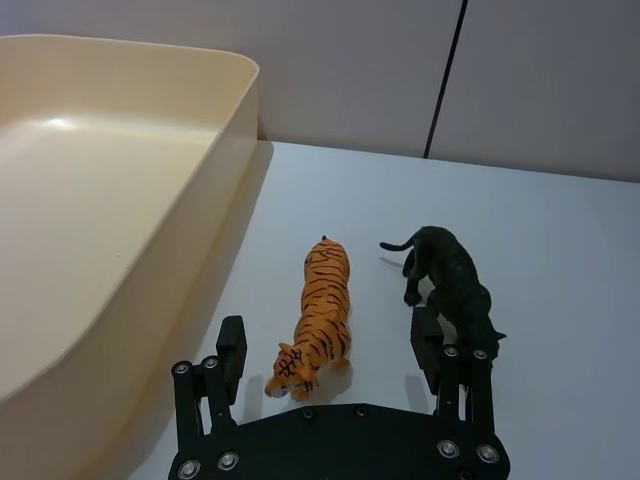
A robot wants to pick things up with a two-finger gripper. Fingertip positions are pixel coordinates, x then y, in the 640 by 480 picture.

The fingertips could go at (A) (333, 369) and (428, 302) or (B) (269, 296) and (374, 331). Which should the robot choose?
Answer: B

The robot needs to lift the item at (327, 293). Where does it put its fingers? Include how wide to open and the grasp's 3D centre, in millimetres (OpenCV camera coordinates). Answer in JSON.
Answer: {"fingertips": [[278, 318], [364, 338]], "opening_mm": 50, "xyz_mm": [1, 50, 222]}

